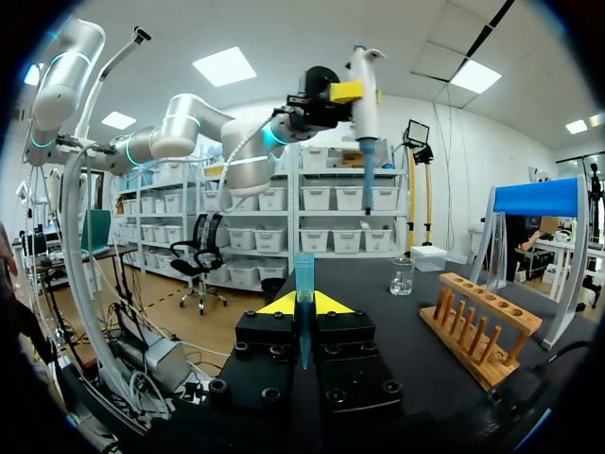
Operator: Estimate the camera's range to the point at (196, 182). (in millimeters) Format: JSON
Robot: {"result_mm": 2341}
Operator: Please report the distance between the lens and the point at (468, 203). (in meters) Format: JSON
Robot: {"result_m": 2.166}
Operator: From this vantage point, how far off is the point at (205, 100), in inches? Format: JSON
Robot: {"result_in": 92.0}
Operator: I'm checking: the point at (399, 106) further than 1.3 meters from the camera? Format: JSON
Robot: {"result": true}
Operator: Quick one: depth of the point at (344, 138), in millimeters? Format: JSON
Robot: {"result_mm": 2369}
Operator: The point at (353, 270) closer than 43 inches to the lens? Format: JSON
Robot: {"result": true}
